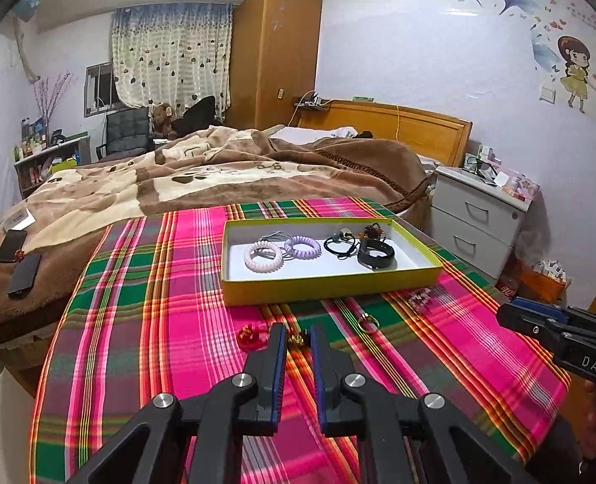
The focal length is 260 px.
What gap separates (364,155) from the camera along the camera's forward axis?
3.442 ft

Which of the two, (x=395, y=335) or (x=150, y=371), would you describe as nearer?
(x=150, y=371)

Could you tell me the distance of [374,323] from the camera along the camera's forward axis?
0.839ft

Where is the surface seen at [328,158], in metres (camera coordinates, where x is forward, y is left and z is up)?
(1.136, -0.136, 0.386)

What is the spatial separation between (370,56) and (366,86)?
252 mm

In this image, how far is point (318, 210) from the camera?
1.722 feet

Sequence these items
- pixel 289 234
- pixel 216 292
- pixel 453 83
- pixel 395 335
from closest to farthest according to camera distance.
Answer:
1. pixel 395 335
2. pixel 216 292
3. pixel 289 234
4. pixel 453 83

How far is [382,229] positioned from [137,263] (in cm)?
39.8

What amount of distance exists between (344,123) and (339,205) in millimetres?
1452

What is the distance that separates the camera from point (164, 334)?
0.707ft

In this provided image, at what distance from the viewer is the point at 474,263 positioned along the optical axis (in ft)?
2.755

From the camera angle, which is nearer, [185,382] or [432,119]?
[185,382]

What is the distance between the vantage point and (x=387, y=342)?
23.2cm

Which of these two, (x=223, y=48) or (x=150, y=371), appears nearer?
(x=150, y=371)

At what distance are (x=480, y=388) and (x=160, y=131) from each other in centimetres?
273.2

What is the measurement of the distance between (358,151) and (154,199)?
83.4cm

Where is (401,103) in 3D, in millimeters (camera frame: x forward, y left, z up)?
(1409, -658, 911)

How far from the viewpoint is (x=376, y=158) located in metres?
1.016

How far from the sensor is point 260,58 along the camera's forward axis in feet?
5.591

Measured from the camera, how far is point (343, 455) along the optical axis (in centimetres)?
13.1

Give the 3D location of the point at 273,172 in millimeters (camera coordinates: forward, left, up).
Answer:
(1009, 97, 279)

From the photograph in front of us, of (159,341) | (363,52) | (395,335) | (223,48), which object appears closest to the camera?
(159,341)

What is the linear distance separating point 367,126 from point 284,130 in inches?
25.62
